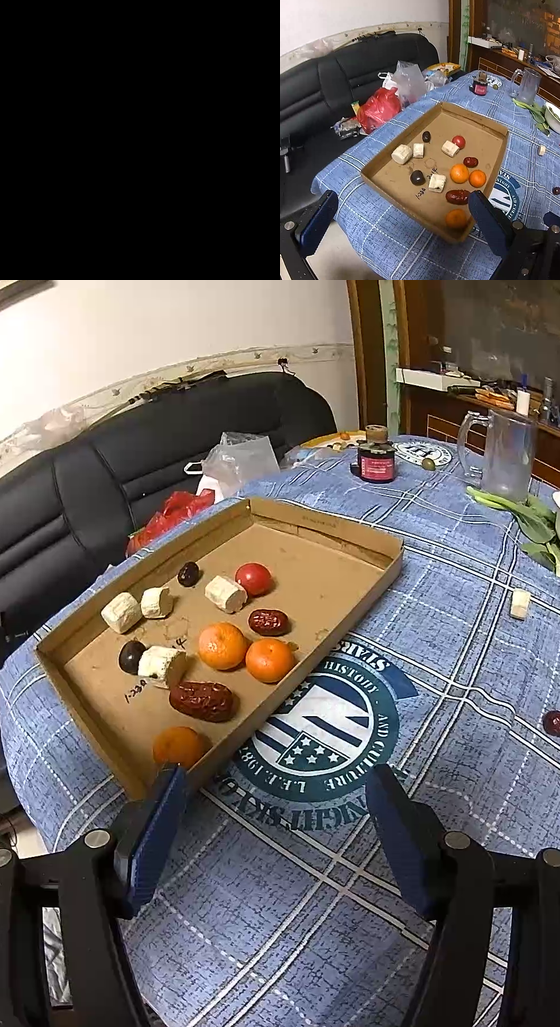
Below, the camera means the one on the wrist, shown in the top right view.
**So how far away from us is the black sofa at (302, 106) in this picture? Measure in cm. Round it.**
Somewhere near 79 cm.

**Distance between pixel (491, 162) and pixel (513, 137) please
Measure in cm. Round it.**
The distance is about 13 cm.

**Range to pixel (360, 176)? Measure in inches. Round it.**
11 in.

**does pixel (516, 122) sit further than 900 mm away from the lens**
no

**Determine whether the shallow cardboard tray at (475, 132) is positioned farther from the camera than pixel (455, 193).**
yes

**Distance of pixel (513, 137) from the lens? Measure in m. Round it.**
Somewhere near 0.39 m.

